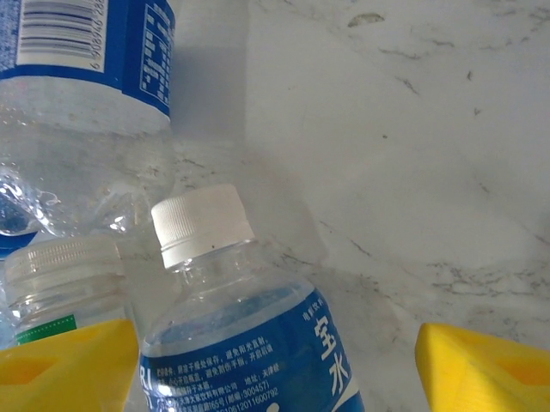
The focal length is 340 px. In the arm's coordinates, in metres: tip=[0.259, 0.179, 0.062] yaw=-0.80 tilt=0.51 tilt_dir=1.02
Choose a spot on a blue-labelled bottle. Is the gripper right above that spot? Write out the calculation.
Blue-labelled bottle: at (249, 341)
Going straight down, the gripper lands at: (276, 339)
Gap right in the image ≈ -0.006 m
Gap up in the image ≈ 0.001 m
Image right, in the arm's axes = (cos(yaw), sin(yaw)) = (cos(-0.80), sin(-0.80)) = (0.697, -0.717)
Image up, in the arm's axes = (-sin(yaw), cos(yaw)) = (0.717, 0.697)
Move = gap right × image right + gap up × image up = -0.006 × (0.697, -0.717) + 0.001 × (0.717, 0.697) = (-0.003, 0.005) m
New position = tip + move = (0.259, 0.179) + (-0.003, 0.005) = (0.256, 0.184) m
Distance to move = √((-0.003)² + 0.005²) = 0.006 m
Lined up (within 0.02 m)? 0.006 < 0.02, so yes
